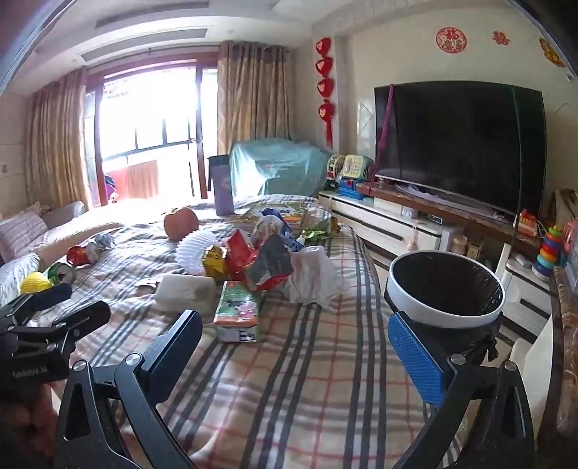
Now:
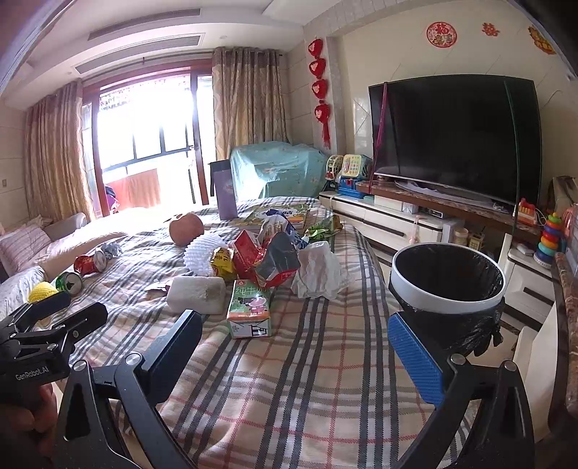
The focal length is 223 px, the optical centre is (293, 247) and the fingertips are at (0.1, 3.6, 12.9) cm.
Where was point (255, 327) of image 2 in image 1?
[243, 332]
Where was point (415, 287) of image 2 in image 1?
[411, 297]
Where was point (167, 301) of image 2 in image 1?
[156, 299]
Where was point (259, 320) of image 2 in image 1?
[247, 325]
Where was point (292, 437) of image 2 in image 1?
[275, 450]
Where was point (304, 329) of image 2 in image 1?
[294, 337]
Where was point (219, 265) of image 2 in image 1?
[210, 264]
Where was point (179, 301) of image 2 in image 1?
[168, 299]
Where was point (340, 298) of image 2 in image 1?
[333, 306]
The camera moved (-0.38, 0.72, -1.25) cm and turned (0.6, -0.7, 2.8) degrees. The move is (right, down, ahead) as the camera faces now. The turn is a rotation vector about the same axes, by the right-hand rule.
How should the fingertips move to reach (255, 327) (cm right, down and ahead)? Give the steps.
Same point in image 1: (243, 332)
Lens distortion: too large to triangulate
Depth by eye ≈ 23.3 cm
Right of the camera ≈ -4.2 cm
Down from the camera ≈ 8.8 cm
Offset = (right, down, depth) - fingertips = (-4.2, 8.8, 23.3) - (0.1, 3.6, 12.9) = (-4.3, 5.2, 10.4) cm
Would closing now pinch that exact spot? no
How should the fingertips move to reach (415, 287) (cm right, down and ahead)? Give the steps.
Same point in image 1: (411, 297)
Lens distortion: too large to triangulate
Depth by eye ≈ 25.0 cm
Right of the camera ≈ 15.5 cm
Down from the camera ≈ 5.0 cm
Offset = (right, down, depth) - fingertips = (15.5, 5.0, 25.0) - (0.1, 3.6, 12.9) = (15.4, 1.4, 12.1) cm
Would closing now pinch that exact spot? no
